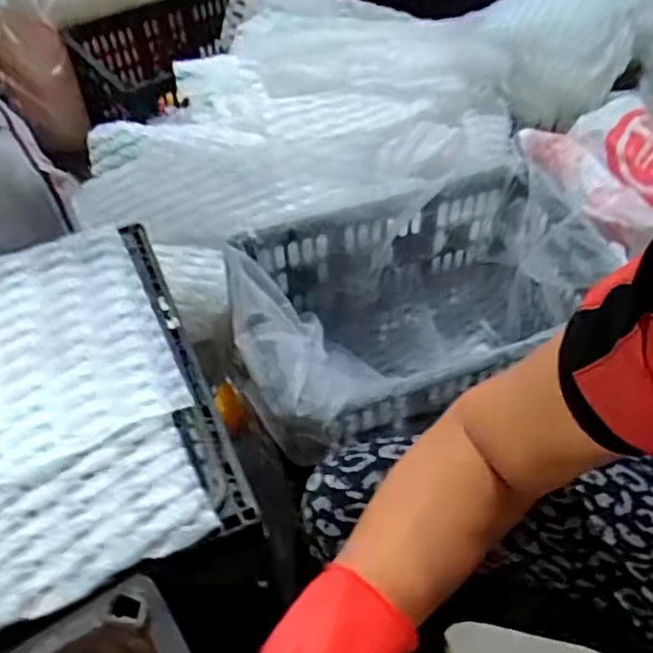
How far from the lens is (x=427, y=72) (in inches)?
50.26

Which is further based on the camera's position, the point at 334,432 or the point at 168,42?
the point at 168,42

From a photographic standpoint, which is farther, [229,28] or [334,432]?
[229,28]

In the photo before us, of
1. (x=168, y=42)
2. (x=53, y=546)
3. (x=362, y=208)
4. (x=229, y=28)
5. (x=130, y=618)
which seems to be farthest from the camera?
(x=168, y=42)

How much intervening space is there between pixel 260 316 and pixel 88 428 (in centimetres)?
32.8

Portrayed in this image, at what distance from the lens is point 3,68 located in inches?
62.38

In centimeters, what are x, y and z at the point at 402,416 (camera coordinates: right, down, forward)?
(9.4, 11.2, 83.1)

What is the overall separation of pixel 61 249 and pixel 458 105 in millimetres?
877

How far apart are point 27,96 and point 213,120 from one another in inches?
29.61

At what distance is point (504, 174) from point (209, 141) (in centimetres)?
49.6

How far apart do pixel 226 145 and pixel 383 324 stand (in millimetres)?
410

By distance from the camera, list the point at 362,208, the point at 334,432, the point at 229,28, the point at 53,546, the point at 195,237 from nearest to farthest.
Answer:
the point at 53,546
the point at 334,432
the point at 362,208
the point at 195,237
the point at 229,28

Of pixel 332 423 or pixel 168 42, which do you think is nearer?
pixel 332 423

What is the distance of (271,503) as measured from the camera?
1.003m

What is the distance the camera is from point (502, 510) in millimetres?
405

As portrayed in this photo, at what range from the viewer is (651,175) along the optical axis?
1327 mm

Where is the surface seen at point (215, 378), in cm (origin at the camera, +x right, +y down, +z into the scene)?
(-19.0, 8.9, 114.1)

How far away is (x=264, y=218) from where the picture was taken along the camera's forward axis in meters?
1.067

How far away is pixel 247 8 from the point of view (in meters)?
1.230

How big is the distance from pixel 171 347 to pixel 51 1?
138.1 centimetres

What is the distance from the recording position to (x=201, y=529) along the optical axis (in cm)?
49.7

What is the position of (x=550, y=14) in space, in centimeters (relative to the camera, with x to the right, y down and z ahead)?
(47.9, -66.6, 142.4)

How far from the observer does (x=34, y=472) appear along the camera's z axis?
540 millimetres
